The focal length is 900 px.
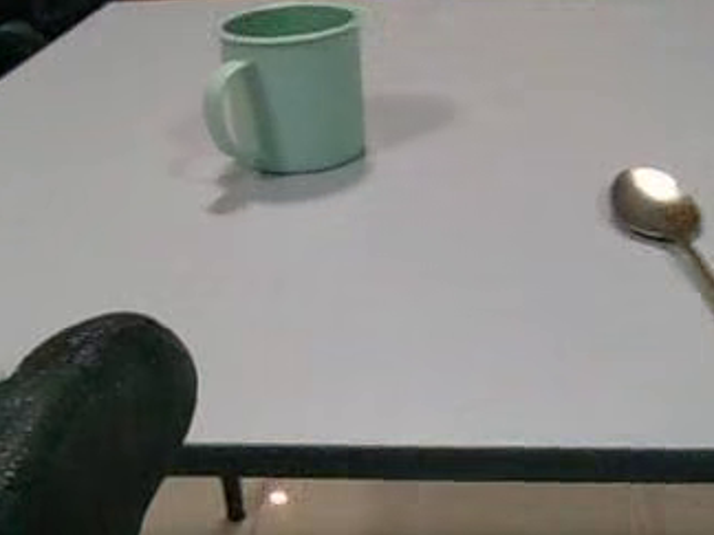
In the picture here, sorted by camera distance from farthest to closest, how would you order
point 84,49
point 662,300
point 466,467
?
1. point 84,49
2. point 662,300
3. point 466,467

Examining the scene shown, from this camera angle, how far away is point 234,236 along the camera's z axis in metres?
0.46

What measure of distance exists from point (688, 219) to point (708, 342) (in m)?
0.08

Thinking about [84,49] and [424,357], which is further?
[84,49]

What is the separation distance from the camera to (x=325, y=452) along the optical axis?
0.31m

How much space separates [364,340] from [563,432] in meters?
0.09

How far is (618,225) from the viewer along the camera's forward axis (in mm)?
430

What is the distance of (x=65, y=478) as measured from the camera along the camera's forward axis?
7.2cm

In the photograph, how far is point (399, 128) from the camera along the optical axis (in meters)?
0.56

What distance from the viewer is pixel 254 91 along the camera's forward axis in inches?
19.05

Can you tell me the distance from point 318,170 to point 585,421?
0.25 m

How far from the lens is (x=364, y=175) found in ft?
1.66

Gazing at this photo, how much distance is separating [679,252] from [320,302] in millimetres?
163

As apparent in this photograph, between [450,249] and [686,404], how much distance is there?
0.472 feet

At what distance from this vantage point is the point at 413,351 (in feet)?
1.17

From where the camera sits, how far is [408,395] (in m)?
0.33

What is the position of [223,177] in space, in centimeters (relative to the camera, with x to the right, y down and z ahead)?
(-7.5, -5.1, 51.5)

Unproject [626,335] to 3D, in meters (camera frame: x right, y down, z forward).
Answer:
(0.107, 0.027, 0.353)

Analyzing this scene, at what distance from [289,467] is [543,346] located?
0.362 feet

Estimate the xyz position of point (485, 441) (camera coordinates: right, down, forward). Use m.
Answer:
(0.045, 0.060, 0.308)

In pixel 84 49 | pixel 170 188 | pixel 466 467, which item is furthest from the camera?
pixel 84 49

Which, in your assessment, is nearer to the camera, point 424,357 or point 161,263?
point 424,357

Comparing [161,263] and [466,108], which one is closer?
[161,263]
